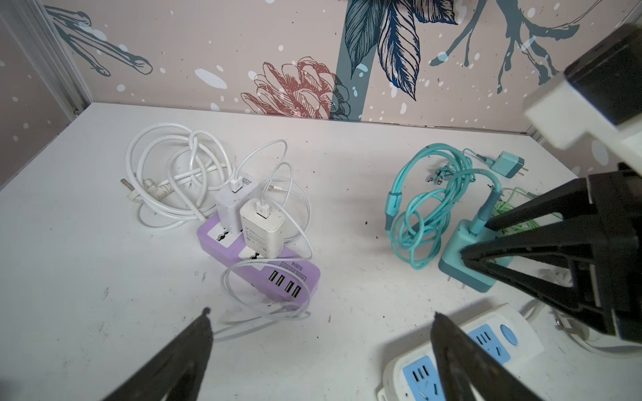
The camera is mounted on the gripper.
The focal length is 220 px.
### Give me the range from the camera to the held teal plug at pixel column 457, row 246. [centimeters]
18.6

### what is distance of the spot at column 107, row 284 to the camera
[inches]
10.0

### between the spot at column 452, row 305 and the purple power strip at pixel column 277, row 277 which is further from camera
spot at column 452, row 305

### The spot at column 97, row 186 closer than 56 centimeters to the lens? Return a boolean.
true

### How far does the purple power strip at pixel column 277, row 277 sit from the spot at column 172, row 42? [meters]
0.483

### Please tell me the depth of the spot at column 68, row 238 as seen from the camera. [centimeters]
27.8

